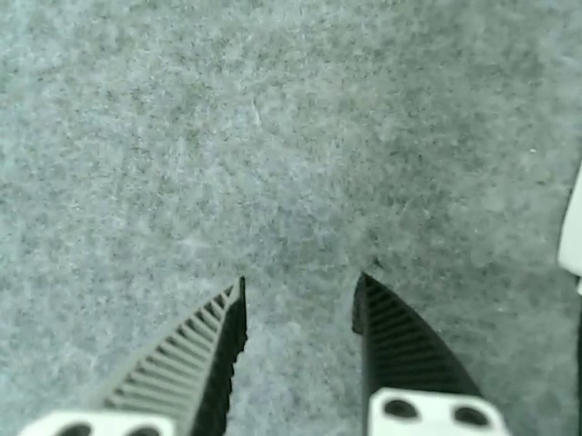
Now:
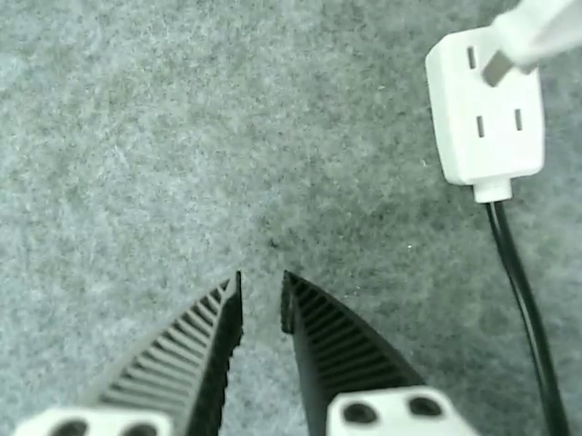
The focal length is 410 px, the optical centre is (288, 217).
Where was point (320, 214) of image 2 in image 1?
[428, 249]
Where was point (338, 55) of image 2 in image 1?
[503, 102]
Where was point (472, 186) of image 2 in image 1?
[578, 278]
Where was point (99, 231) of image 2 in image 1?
[206, 183]
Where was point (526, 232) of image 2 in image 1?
out of view
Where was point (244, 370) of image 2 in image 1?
[305, 368]
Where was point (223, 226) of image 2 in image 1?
[331, 225]
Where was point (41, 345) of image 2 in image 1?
[109, 274]
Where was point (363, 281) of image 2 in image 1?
[446, 325]
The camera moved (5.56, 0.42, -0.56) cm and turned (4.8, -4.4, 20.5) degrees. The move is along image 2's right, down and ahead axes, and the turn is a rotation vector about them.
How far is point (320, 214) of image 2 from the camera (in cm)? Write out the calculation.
Same point in image 1: (428, 249)
Lens distortion: small
With the camera's turn undone = (428, 249) rotated by (-4.8, 4.4, -20.5) degrees = (473, 226)
Parallax in x = 473 − 320 = 153 px
Pixels from centre = 473 − 288 = 185 px
Depth = (focal length × move right − pixels from centre × move ahead) / parallax = (410 × 5.56 − 185 × (-0.56)) / 153 = (2279.6 − (-103.6)) / 153 = 2383.2 / 153 = 15.6 cm
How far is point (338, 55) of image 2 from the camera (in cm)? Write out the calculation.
Same point in image 1: (503, 102)
Lens distortion: small
With the camera's turn undone = (503, 102) rotated by (-4.8, 4.4, -20.5) degrees = (488, 60)
Parallax in x = 488 − 338 = 150 px
Pixels from centre = 488 − 288 = 200 px
Depth = (focal length × move right − pixels from centre × move ahead) / parallax = (410 × 5.56 − 200 × (-0.56)) / 150 = (2279.6 − (-112)) / 150 = 2391.6 / 150 = 15.9 cm
